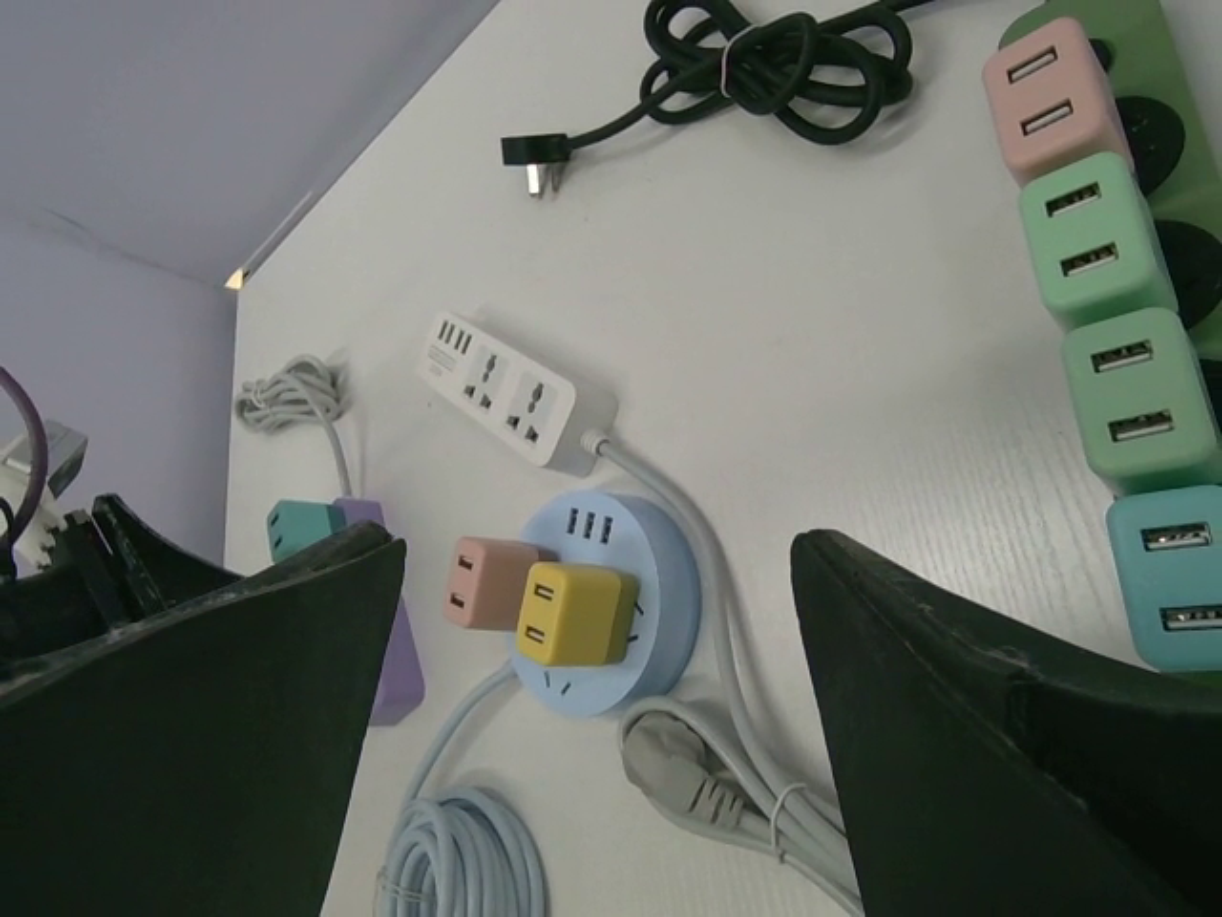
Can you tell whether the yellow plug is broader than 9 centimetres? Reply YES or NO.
NO.

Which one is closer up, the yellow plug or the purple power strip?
The yellow plug.

